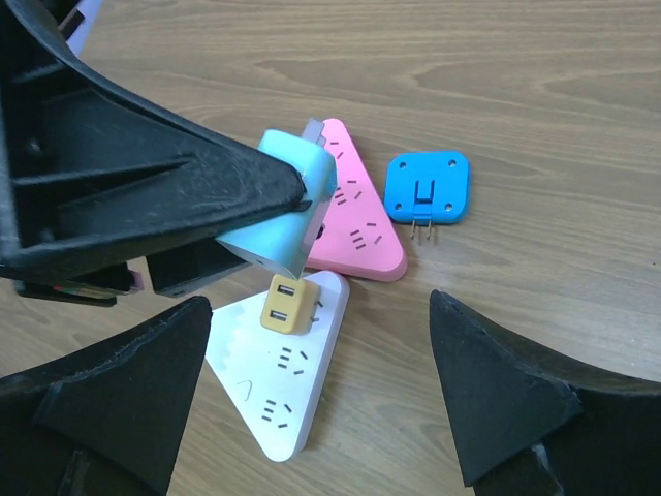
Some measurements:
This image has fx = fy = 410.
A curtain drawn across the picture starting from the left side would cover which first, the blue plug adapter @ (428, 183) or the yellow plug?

the yellow plug

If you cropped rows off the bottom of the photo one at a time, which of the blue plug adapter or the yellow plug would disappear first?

the yellow plug

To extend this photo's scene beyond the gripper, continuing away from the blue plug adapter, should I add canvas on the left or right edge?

left

